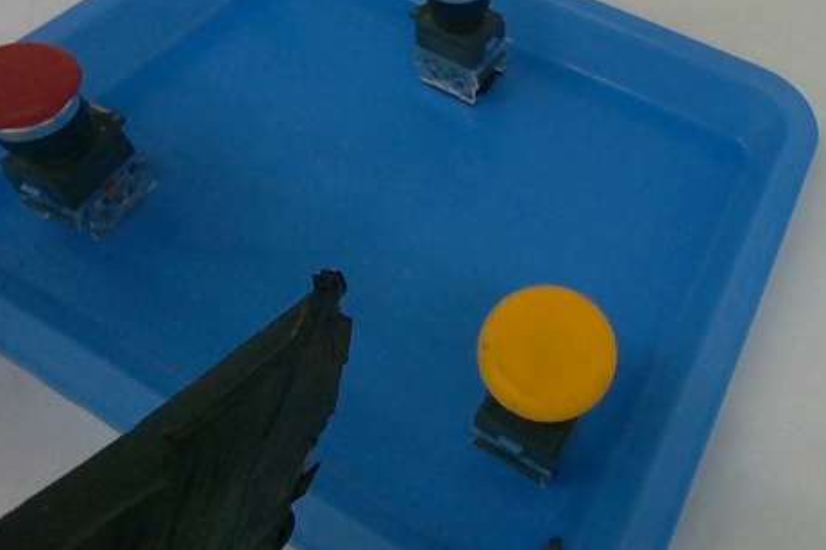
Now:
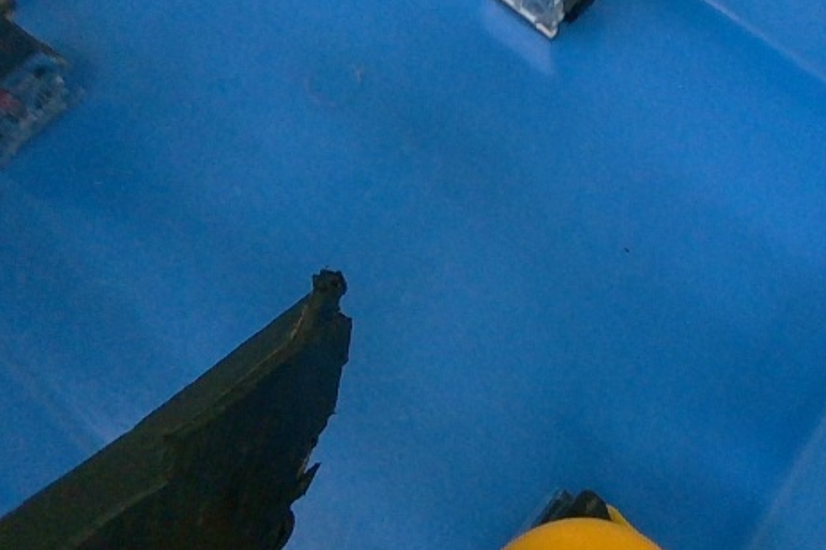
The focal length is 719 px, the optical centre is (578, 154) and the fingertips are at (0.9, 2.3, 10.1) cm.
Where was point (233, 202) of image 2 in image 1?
[277, 236]
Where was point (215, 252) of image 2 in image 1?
[271, 268]
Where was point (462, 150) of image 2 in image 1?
[425, 180]
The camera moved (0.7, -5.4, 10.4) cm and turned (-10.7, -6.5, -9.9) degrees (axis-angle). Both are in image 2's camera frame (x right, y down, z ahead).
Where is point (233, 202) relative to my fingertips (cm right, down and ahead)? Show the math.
Same point in image 1: (277, 236)
Lens distortion: small
Without the rotation = (277, 236) rotated by (10.7, 6.5, 9.9) degrees = (370, 57)
Disparity in y = 57 − 202 = -145 px
Pixels from centre = 57 − 154 = -97 px
Depth = (focal length × move down − pixels from centre × move ahead) / disparity = (719 × (-5.4) − (-97) × 10.4) / (-145) = (-3882.6 − (-1008.8)) / (-145) = -2873.8 / (-145) = 19.8 cm
Right of the camera = (x − centre x) × depth / focal length = (233 − 578) × 19.8 / 719 = -9.5 cm
Down from the camera = (y − centre y) × depth / focal length = (202 − 154) × 19.8 / 719 = 1.3 cm
Offset = (right, down, depth) − fingertips = (-9.5, 1.3, 19.8) − (0.9, 2.3, 10.1) = (-10.4, -1.0, 9.7) cm
Between the fingers? no
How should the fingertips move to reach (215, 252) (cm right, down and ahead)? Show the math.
Same point in image 1: (271, 268)
Lens distortion: small
Without the rotation = (271, 268) rotated by (10.7, 6.5, 9.9) degrees = (362, 86)
Disparity in y = 86 − 252 = -166 px
Pixels from centre = 86 − 154 = -68 px
Depth = (focal length × move down − pixels from centre × move ahead) / disparity = (719 × (-5.4) − (-68) × 10.4) / (-166) = (-3882.6 − (-707.2)) / (-166) = -3175.4 / (-166) = 19.1 cm
Right of the camera = (x − centre x) × depth / focal length = (215 − 578) × 19.1 / 719 = -9.6 cm
Down from the camera = (y − centre y) × depth / focal length = (252 − 154) × 19.1 / 719 = 2.6 cm
Offset = (right, down, depth) − fingertips = (-9.6, 2.6, 19.1) − (0.9, 2.3, 10.1) = (-10.5, 0.3, 9.0) cm
Between the fingers? no
